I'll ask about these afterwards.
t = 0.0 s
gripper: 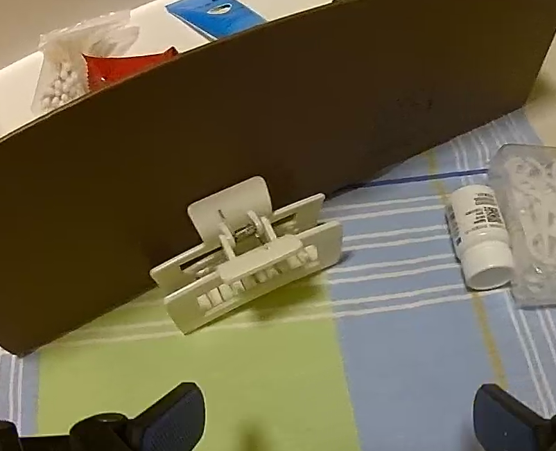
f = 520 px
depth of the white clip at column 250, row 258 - 20.7 cm.
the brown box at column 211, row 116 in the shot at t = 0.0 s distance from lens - 18.5 cm.
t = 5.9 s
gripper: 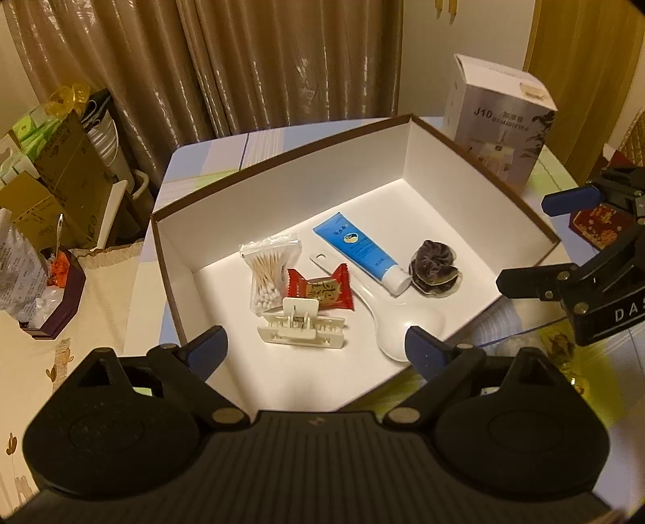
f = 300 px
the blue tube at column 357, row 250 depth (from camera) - 35.2 cm.
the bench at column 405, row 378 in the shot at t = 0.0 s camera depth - 21.5 cm.
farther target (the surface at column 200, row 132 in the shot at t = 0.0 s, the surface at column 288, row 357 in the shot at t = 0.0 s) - The surface at column 288, row 357 in the shot at t = 0.0 s.
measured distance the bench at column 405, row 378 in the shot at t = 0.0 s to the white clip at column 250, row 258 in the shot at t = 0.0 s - 8.6 cm.
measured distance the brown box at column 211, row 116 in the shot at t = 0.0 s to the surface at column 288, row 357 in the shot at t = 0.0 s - 11.0 cm.
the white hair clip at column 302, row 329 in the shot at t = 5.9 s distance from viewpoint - 27.8 cm.
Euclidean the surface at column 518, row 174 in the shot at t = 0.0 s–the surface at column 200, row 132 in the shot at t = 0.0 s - 16.2 cm.
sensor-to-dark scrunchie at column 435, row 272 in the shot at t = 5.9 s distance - 30.8 cm.
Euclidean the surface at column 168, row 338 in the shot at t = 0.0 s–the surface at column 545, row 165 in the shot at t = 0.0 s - 21.1 cm.
